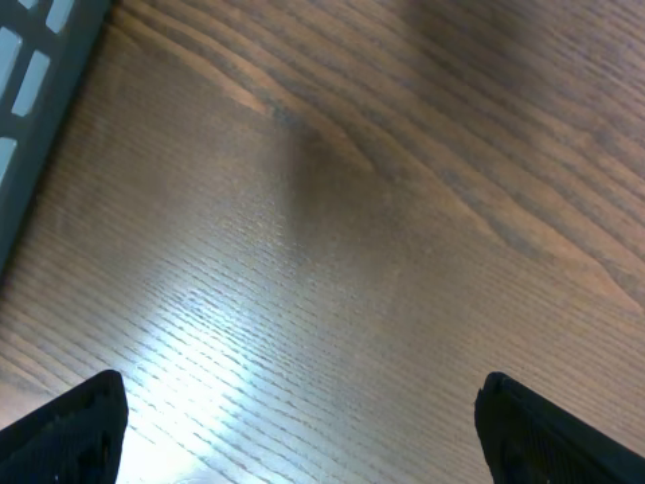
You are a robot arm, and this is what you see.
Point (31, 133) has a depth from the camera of 18.4 centimetres.
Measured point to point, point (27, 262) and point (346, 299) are 16.8 centimetres apart.
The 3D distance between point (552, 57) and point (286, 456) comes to 24.9 centimetres.
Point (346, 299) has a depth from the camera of 22.8 centimetres.
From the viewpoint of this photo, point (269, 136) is 22.3 centimetres away.
